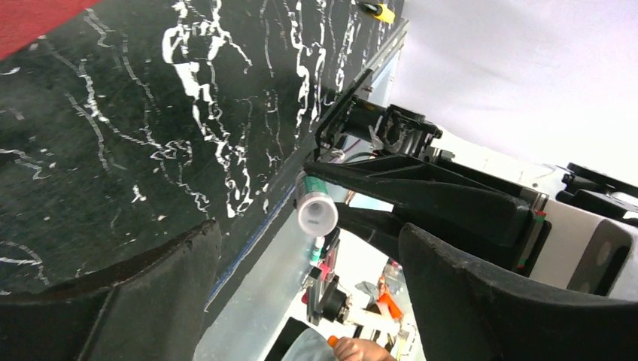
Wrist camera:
Depth check: is the surface at (293,271) in front of the surface at (83,241) from the camera's point of view? Reply YES or NO.
=> NO
Depth check: is the surface at (548,169) in front of the surface at (315,187) from the camera's point of view? Reply YES or NO.
=> NO
Depth check: is the surface at (86,281) in front of the surface at (617,151) from the camera's point of view? Reply YES or NO.
=> YES
What's the depth to the surface at (41,159)? Round it.
=> 0.15 metres
how far is it the surface at (315,187) to the surface at (83,241)
Round it.
=> 0.14 metres
